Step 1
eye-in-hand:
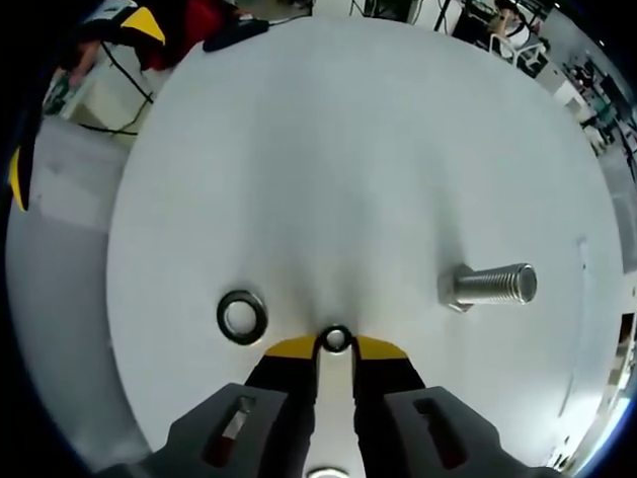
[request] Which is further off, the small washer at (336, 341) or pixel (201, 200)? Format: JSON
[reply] {"estimate": "pixel (201, 200)"}
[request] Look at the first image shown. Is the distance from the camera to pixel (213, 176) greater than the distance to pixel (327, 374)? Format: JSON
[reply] {"estimate": true}
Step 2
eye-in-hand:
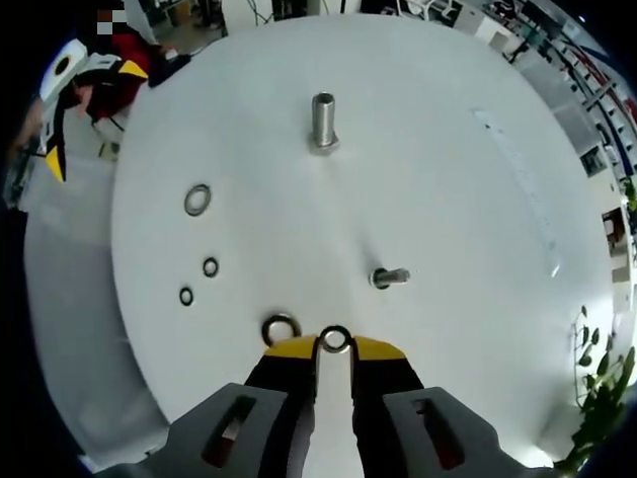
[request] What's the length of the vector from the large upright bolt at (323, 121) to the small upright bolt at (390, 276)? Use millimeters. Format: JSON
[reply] {"estimate_mm": 140}
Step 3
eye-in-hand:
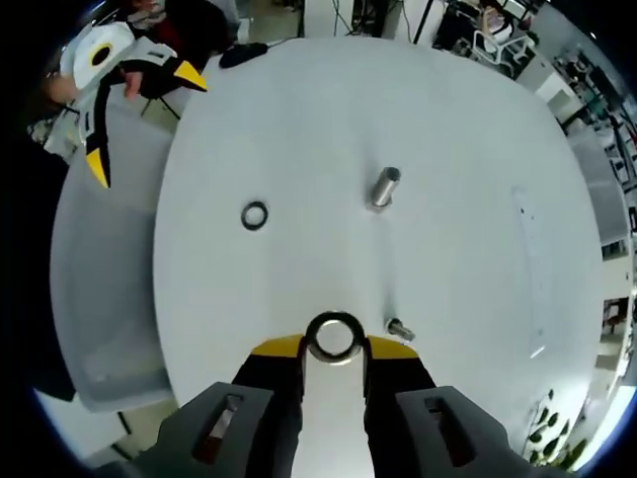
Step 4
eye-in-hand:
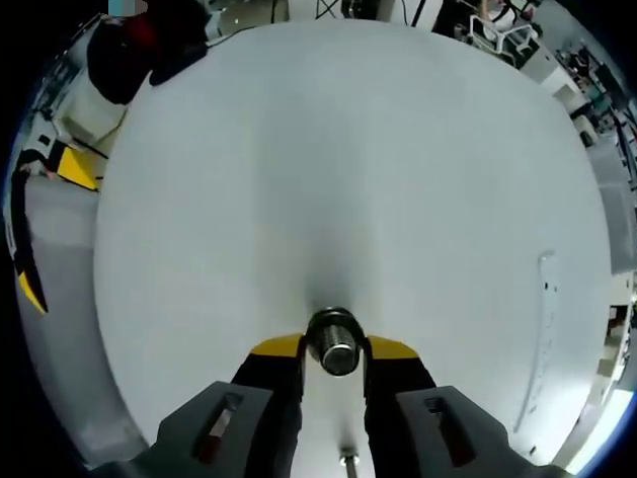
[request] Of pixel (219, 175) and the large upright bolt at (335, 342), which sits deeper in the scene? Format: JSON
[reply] {"estimate": "pixel (219, 175)"}
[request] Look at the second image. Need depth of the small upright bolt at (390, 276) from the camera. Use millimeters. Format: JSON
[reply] {"estimate_mm": 153}
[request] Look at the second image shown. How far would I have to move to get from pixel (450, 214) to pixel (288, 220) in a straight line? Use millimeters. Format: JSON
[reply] {"estimate_mm": 165}
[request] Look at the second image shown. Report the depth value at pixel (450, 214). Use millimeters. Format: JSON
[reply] {"estimate_mm": 194}
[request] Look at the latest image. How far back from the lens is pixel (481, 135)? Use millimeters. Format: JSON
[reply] {"estimate_mm": 176}
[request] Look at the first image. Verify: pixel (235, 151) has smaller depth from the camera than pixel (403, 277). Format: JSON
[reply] {"estimate": false}
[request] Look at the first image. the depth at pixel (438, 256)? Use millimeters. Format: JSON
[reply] {"estimate_mm": 130}
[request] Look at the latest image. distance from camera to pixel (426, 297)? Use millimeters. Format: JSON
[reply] {"estimate_mm": 150}
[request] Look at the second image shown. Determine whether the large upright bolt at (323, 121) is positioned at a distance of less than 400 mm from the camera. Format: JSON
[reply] {"estimate": true}
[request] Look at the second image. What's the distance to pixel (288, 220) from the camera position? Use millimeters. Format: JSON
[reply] {"estimate_mm": 194}
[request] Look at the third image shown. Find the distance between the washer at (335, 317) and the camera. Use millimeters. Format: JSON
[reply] {"estimate_mm": 120}
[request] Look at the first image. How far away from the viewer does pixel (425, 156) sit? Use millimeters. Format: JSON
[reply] {"estimate_mm": 148}
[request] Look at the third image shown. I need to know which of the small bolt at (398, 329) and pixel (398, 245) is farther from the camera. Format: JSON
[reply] {"estimate": "pixel (398, 245)"}
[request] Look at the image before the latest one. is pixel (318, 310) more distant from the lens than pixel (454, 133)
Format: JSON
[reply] {"estimate": false}
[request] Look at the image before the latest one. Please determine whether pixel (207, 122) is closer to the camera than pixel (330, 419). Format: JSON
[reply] {"estimate": false}
